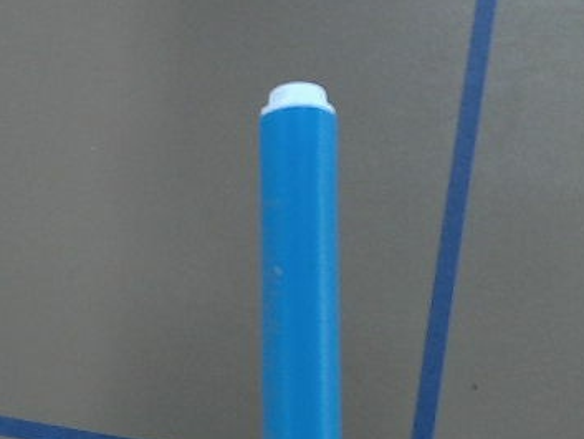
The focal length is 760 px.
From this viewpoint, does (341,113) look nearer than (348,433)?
No

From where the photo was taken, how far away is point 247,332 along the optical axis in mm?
385

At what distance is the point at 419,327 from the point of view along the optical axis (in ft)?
1.244

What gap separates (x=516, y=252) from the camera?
0.383 metres

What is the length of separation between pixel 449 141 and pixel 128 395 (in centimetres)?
20.9

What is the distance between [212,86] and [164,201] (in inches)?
2.64

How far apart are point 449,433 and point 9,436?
0.733ft

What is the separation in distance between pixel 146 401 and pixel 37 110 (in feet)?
0.563

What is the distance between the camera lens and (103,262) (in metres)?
0.398

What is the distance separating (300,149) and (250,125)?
0.266 metres

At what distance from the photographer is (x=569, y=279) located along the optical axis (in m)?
0.378

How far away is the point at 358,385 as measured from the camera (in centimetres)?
37.6

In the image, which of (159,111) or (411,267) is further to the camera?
(159,111)

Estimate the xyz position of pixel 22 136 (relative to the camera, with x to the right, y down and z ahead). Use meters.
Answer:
(-0.149, -0.046, 0.416)

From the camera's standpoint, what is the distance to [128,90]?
416 millimetres

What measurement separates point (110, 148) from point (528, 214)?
219mm

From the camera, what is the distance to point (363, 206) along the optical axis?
15.48 inches

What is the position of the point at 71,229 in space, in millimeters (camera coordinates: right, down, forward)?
(-118, 5, 403)

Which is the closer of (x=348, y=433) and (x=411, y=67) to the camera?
(x=348, y=433)

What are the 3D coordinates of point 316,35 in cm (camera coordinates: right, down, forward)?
(1.3, -9.7, 41.3)

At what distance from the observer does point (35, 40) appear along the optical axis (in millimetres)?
426
